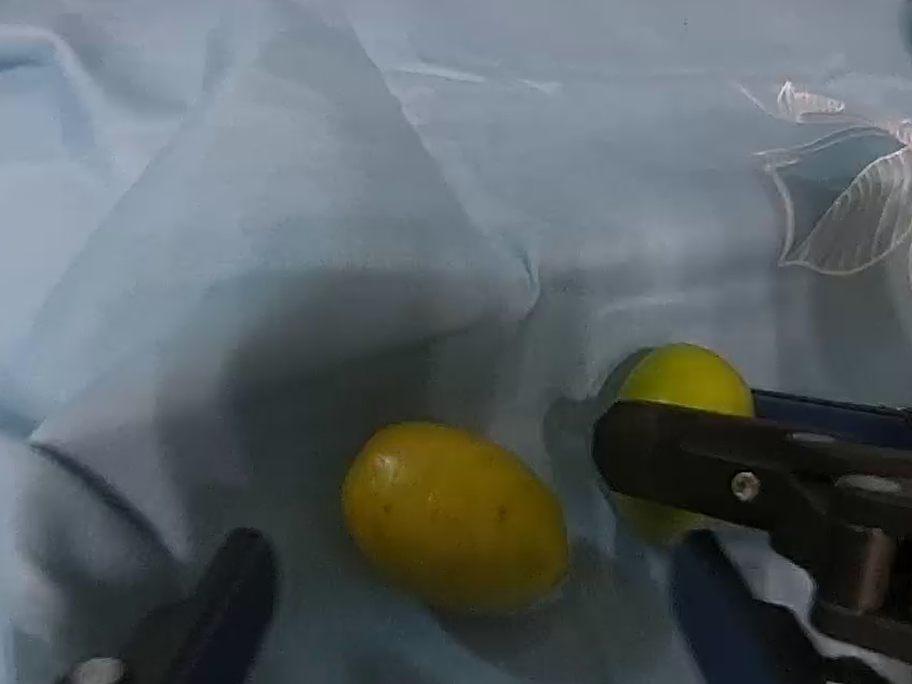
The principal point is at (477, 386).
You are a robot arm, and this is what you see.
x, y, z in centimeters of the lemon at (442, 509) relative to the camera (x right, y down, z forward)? (-0.7, 2.5, 11.5)
